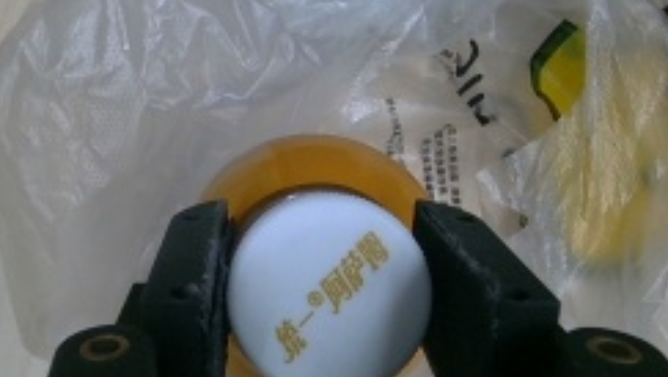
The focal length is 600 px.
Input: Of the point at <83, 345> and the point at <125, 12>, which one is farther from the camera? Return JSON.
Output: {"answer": "point at <125, 12>"}
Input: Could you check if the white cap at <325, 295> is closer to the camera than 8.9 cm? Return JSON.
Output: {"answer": true}
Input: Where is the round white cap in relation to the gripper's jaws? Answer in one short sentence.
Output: The white cap is between the two black jaws.
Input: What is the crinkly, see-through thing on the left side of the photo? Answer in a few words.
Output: A plastic bag
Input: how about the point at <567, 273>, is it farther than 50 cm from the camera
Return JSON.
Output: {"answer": false}
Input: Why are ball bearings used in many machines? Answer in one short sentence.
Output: They reduce friction between moving parts so they turn smoothly.
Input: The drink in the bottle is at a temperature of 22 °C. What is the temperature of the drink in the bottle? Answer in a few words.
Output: 22 °C
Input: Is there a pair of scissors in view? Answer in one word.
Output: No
